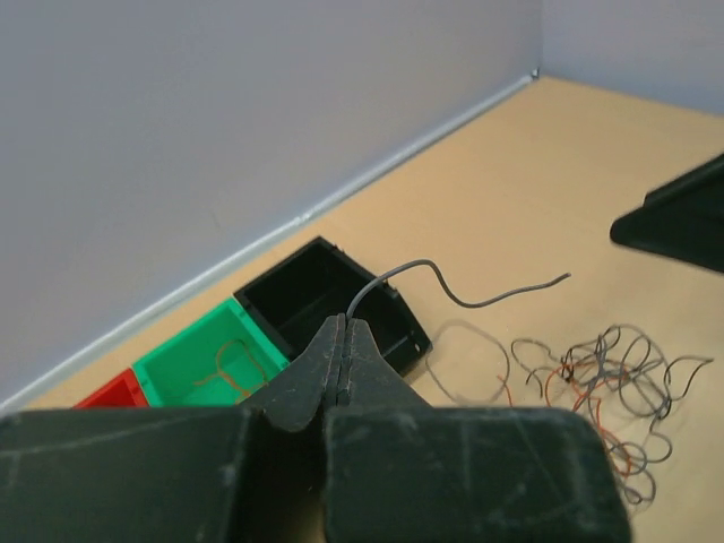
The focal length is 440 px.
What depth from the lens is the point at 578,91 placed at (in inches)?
29.54

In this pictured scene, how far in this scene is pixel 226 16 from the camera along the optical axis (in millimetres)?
490

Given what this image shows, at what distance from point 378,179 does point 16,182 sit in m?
0.47

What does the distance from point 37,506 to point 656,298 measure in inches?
20.62

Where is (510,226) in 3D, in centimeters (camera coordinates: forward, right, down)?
(56.3, 18.6, -6.5)

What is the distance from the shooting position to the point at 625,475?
1.134 ft

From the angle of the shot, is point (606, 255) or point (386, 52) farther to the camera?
point (386, 52)

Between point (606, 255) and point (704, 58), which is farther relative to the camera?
point (704, 58)

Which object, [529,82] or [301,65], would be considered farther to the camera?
[529,82]

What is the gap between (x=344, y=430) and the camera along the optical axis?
3.7 cm

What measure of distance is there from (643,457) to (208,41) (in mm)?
589

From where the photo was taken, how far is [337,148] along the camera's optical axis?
2.200ft

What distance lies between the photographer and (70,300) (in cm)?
55.5

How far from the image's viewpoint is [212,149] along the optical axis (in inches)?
22.06

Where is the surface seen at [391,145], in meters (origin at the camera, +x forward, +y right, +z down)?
(0.729, 0.044, -0.218)

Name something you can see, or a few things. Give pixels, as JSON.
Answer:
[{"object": "single dark cable", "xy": [472, 304]}]

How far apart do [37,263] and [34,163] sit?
0.393 ft

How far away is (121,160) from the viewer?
50.4cm
